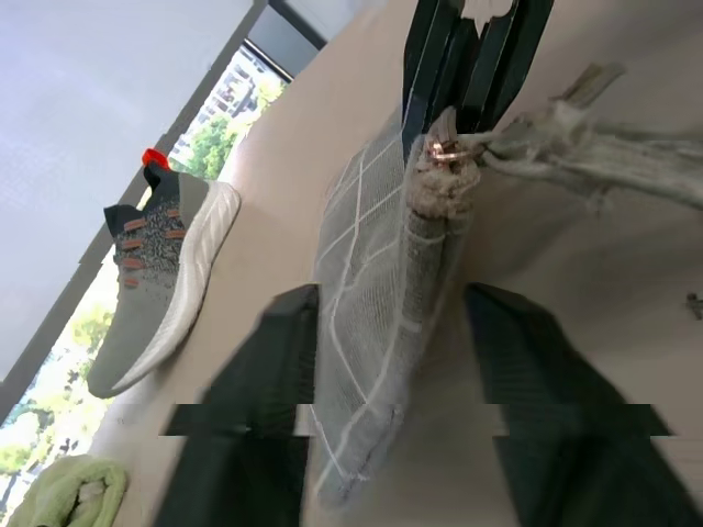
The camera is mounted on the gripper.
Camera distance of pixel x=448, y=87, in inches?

4.3 in

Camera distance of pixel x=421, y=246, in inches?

3.6 in

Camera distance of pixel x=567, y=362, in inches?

2.9 in

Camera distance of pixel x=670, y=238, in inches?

3.5 in

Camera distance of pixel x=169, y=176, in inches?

15.7 in

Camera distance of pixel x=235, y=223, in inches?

16.0 in

